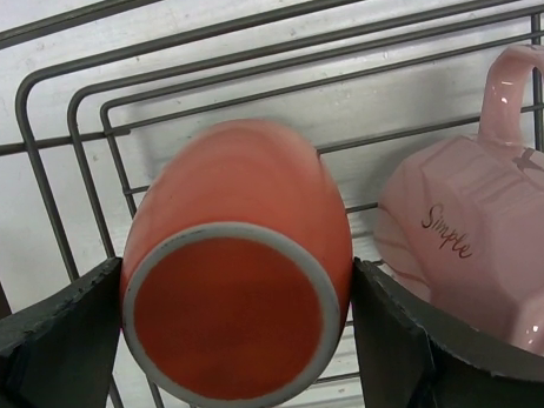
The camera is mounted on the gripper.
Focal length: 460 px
From the lens, point (14, 282) is about 10.1 inches away.
Along the camera's viewing axis, the orange cup at (233, 309) is 4.7 inches out.
Between point (458, 146) and point (119, 135), the one that lies farther from the camera is point (119, 135).
The distance from the camera to point (120, 229) comes out to 9.8 inches.
The straight-line distance between the orange cup at (233, 309) and point (119, 135) is 5.9 inches.
Point (251, 4) lies at a distance from point (120, 229) of about 5.3 inches.
Point (22, 7) has a depth from the camera of 8.7 inches.
The range from the camera to point (251, 4) is 8.6 inches.
